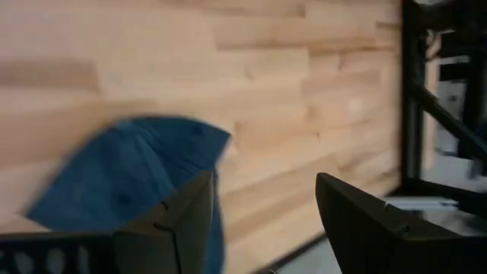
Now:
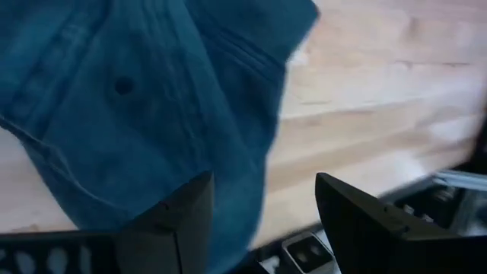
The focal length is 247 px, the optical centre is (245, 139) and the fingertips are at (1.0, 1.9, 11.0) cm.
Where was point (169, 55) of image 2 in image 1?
[146, 182]
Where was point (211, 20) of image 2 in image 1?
[173, 149]
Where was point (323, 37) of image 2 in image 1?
[246, 135]
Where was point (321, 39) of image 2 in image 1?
[244, 136]
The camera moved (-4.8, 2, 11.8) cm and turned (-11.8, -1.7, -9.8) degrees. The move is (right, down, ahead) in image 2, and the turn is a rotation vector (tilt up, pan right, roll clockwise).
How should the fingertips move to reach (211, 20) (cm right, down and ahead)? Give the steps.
Match in image 1: (173, 149)
Lens distortion: small
Corrected for the turn = (173, 149) rotated by (11.8, 1.7, 9.8) degrees = (183, 86)
Disparity in y = 86 - 20 = 66 px
Pixels from centre = 86 - 139 = -53 px
Depth = (focal length * move down - pixels from centre * move ahead) / disparity = (247 * 2 - (-53) * 11.8) / 66 = (494 - (-625.4)) / 66 = 1119.4 / 66 = 17.0 cm
Right of the camera = (x - centre x) * depth / focal length = (211 - 245) * 17.0 / 247 = -2.3 cm
Down from the camera = (y - centre y) * depth / focal length = (20 - 139) * 17.0 / 247 = -8.2 cm
From the fingertips = (right, down, depth) - fingertips = (-2.3, -8.2, 17.0) - (1.0, 1.9, 11.0) = (-3.3, -10.1, 6.0) cm
Would the fingertips close on that exact spot? no
